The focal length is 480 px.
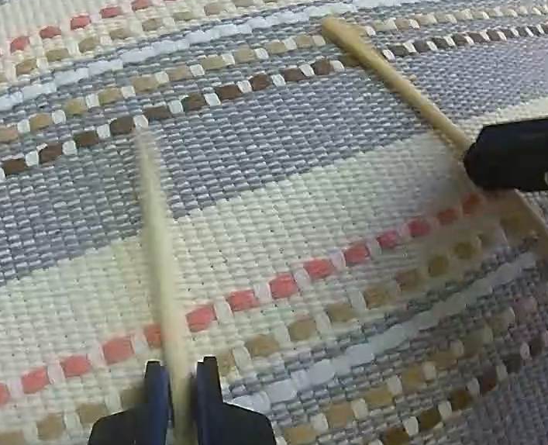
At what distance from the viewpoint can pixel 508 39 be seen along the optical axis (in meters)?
0.212

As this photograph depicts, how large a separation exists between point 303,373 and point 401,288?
0.042 m

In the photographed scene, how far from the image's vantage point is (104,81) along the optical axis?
0.158 m

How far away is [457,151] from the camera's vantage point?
6.85 inches

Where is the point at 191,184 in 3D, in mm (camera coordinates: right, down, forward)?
(-26, -12, 148)

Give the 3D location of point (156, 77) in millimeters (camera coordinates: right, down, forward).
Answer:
(-40, -53, 162)

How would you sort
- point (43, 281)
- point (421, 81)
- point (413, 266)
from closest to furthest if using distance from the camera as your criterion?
point (43, 281) → point (413, 266) → point (421, 81)

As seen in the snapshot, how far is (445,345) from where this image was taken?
0.143m

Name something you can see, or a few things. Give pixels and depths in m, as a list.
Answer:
- wooden chopstick (160,242): 0.139 m

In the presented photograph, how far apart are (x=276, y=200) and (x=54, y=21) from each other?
4.56 inches

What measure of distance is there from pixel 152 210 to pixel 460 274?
104mm

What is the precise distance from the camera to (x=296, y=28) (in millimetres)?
183

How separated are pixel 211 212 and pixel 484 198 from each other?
0.334 feet

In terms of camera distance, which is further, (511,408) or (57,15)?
(57,15)

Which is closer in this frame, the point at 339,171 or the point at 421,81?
the point at 339,171

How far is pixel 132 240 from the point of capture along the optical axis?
0.452ft

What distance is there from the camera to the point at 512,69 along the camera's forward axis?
0.203 metres

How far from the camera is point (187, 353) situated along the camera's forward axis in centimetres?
12.8
